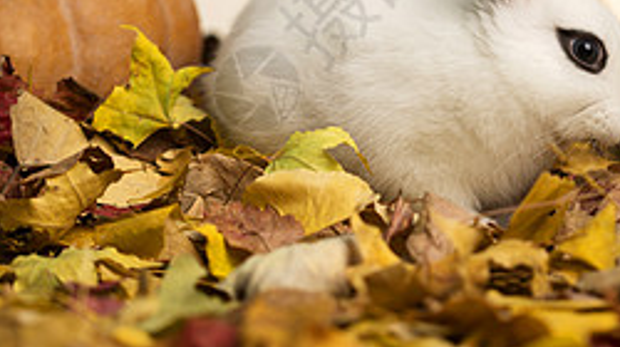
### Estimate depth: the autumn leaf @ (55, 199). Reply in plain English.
Roughly 76.4 centimeters.

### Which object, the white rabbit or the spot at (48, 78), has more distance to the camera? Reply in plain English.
The spot at (48, 78), it's more distant.

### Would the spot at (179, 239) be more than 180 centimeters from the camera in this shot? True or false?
False.

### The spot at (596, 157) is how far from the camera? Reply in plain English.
Somewhere near 85.5 centimeters.

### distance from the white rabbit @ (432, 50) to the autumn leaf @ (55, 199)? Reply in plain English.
They're about 20.7 centimeters apart.

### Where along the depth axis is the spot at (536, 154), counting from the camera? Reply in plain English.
Its depth is about 83.0 centimeters.

